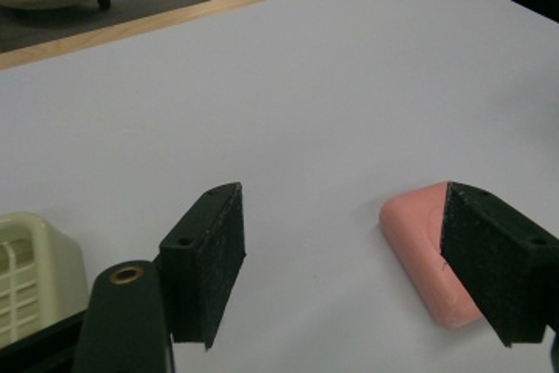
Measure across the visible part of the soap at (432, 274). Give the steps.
True size ~ 7.5 cm
Edges: (410, 192), (446, 327)
Apparent size = sqrt((446 - 410)**2 + (327 - 192)**2) = 140 px
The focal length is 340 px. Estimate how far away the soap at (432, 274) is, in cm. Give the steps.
Distance from the camera = focal length * true size / apparent size = 340 * 7.5 / 140 = 18.2 cm
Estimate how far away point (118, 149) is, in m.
0.249
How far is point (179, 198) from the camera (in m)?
0.225
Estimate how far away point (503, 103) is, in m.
0.295
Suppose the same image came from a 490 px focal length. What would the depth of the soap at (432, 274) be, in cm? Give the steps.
Distance from the camera = focal length * true size / apparent size = 490 * 7.5 / 140 = 26.2 cm
